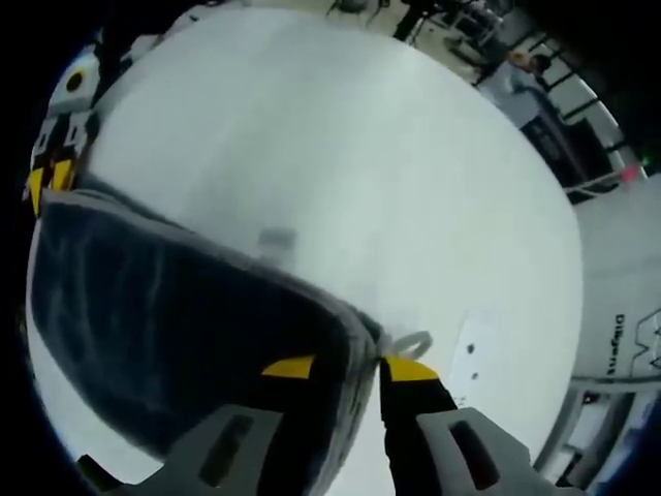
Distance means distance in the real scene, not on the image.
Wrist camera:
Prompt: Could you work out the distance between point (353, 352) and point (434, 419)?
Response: I'd say 70 mm.

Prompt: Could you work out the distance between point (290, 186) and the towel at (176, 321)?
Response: I'd say 123 mm.

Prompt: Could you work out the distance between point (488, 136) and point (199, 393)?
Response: I'd say 457 mm.

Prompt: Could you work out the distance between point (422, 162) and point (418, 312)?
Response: I'd say 142 mm.

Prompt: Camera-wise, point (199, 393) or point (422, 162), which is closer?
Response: That would be point (199, 393).

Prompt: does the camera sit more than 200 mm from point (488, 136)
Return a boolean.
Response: true

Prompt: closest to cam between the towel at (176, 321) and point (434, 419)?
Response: Point (434, 419) is closest.

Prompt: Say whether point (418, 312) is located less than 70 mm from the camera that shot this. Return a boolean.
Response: false

